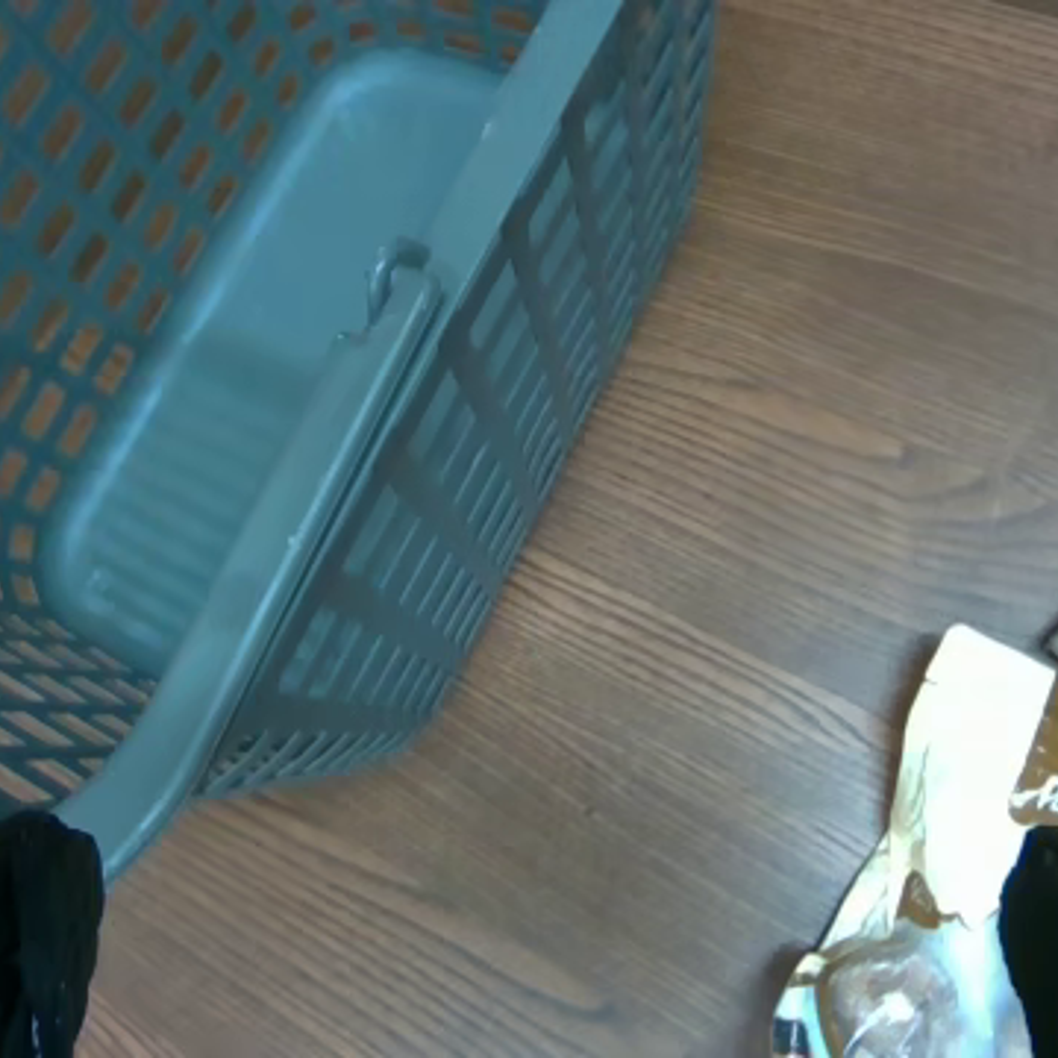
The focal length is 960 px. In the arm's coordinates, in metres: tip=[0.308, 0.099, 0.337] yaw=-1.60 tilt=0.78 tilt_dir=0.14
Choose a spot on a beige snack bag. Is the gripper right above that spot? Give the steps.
Beige snack bag: pixel (1030, 753)
Going straight down, the gripper lands at: (665, 844)
Gap right in the image ≈ 0.140 m
Gap up in the image ≈ 0.033 m
Image right, in the arm's axes = (cos(yaw), sin(yaw)) = (cos(-1.60), sin(-1.60)) = (-0.029, -1.000)
Image up, in the arm's axes = (-sin(yaw), cos(yaw)) = (1.000, -0.029)
Move = gap right × image right + gap up × image up = 0.140 × (-0.029, -1.000) + 0.033 × (1.000, -0.029) = (0.029, -0.141) m
New position = tip + move = (0.308, 0.099) + (0.029, -0.141) = (0.337, -0.042) m
Distance to move = √(0.029² + (-0.141)²) = 0.144 m
Lined up (within 0.02 m)? 0.144 ≥ 0.02, so no
